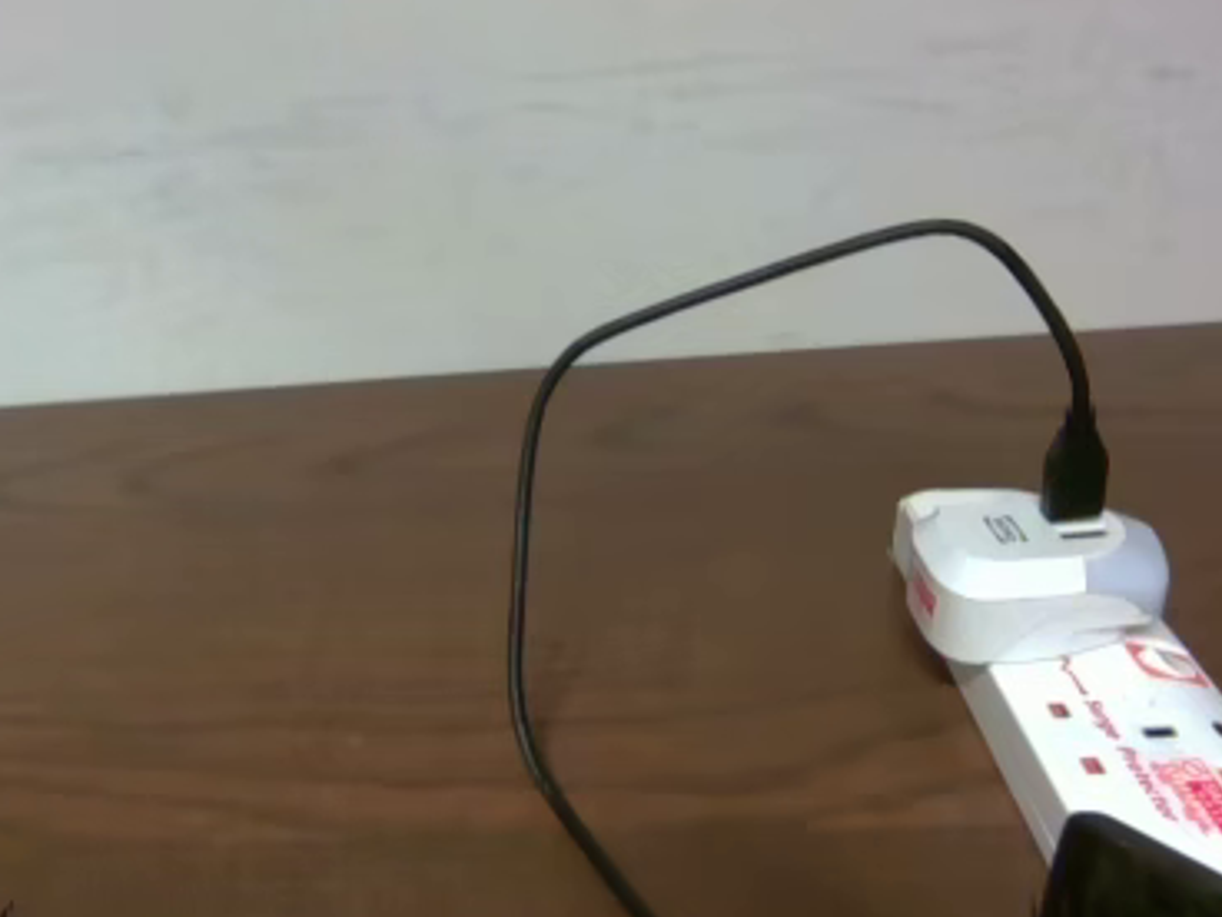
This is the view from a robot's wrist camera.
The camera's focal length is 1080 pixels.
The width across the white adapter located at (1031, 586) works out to 5.1 cm.
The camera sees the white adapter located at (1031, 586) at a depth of 31.6 cm.
